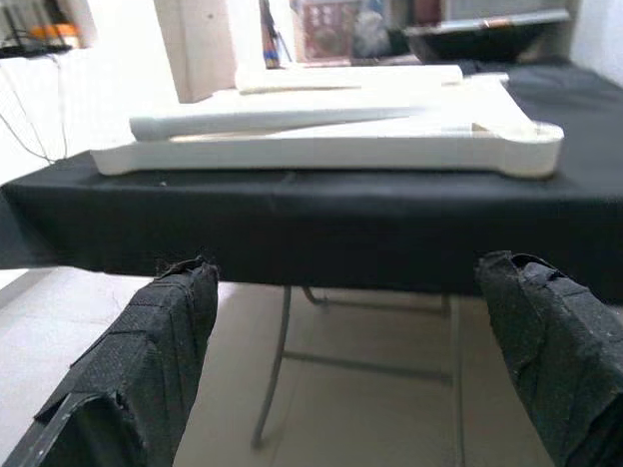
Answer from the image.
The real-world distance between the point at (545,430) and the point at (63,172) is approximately 57cm.
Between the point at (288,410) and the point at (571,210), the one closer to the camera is the point at (571,210).
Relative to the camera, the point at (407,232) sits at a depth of 33cm.
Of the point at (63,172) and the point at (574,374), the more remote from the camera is the point at (63,172).
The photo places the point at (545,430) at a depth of 8cm.
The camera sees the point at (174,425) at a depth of 8cm.
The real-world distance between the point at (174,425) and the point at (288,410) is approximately 93cm.
